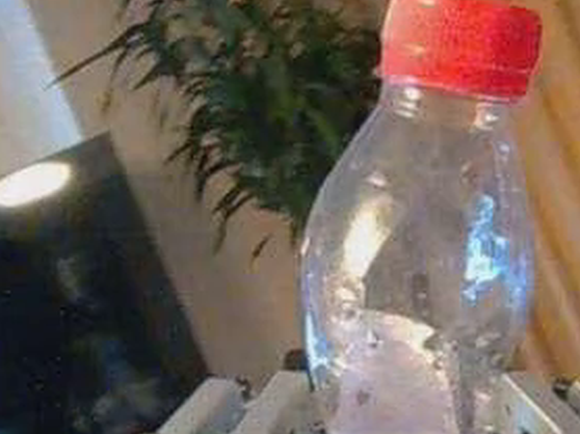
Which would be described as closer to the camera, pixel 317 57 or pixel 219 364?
pixel 317 57

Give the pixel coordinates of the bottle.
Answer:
[418, 258]

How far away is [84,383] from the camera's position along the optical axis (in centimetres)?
245.3

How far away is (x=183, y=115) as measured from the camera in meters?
2.952

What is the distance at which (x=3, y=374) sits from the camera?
7.940ft

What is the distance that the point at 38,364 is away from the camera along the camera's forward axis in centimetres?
243.8

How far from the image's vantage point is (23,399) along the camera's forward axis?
2424 mm

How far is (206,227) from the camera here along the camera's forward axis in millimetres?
2944

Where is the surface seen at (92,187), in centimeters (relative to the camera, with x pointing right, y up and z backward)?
(-59.3, 9.0, -251.3)

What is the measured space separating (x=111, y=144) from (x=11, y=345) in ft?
2.156

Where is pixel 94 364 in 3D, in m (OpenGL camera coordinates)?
(-0.570, -0.432, -2.462)

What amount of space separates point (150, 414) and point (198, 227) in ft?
2.435

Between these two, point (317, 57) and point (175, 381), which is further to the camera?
point (175, 381)

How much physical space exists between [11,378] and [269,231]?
1091 millimetres

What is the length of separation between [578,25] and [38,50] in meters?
1.761

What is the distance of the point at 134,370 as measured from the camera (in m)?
2.478

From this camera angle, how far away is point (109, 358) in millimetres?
2470
